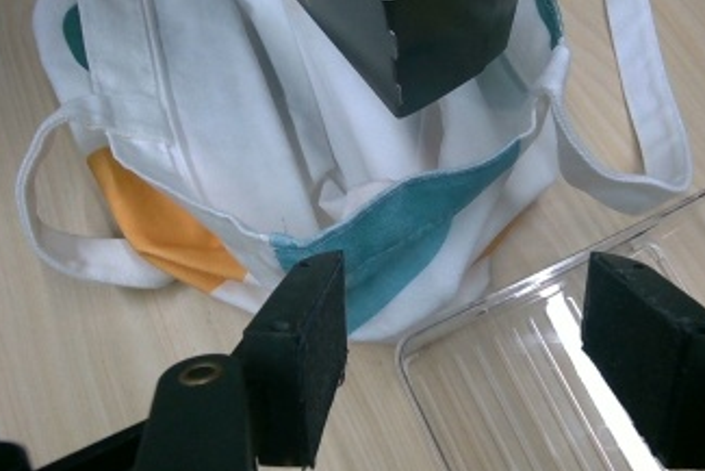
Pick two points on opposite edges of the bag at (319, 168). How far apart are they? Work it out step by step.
True size: about 29.3 cm
Edge pixels: (20, 168), (690, 168)
Size in the image = 690 - 20 = 670 px
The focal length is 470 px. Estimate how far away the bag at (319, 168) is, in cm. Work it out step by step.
Distance from the camera = focal length * true size / size in the image = 470 * 29.3 / 670 = 20.6 cm
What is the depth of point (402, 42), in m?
0.123
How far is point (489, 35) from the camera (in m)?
0.141
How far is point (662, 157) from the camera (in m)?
0.249
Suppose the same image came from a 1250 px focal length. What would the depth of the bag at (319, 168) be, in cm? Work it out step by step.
Distance from the camera = focal length * true size / size in the image = 1250 * 29.3 / 670 = 54.7 cm
